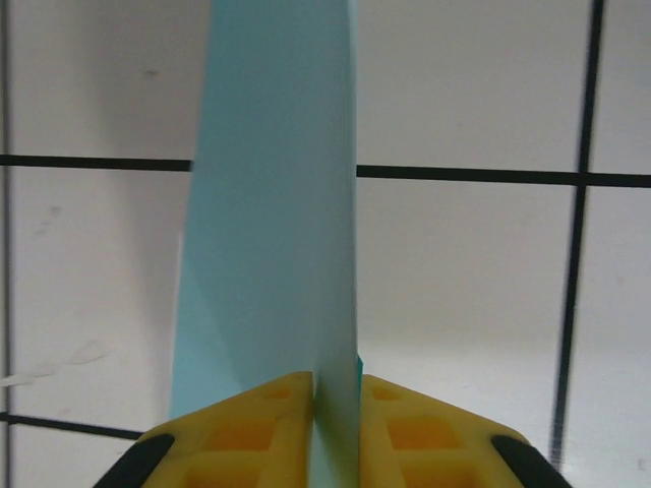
Operator: What distance is there between point (261, 305) and point (274, 442) (millimeters)? Answer in JSON.
Robot: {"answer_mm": 76}
Operator: With point (274, 442) as zero, what's the depth of the paper plane @ (271, 203) (millimeters)? Answer in JSON.
Robot: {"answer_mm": 71}
Operator: Find the depth of point (430, 151). Answer in millimeters. Answer in JSON.
Robot: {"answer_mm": 127}
Operator: How far from the camera would you say point (622, 225) is (millimeters)? Answer in JSON.
Robot: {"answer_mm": 120}
Operator: Tell me if point (530, 167) is nearer to the camera than 280 mm. Answer in JSON.
Robot: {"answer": true}
Operator: Along the viewing direction, how far away is point (261, 305) (millimeters)? Answer in JSON.
Robot: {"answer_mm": 137}
Operator: What's the depth of point (37, 273) in this frame (millimeters)? Answer in JSON.
Robot: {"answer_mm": 151}
Operator: Depth estimate for point (375, 331), please. Answer in millimeters. Answer in JSON.
Robot: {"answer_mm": 133}
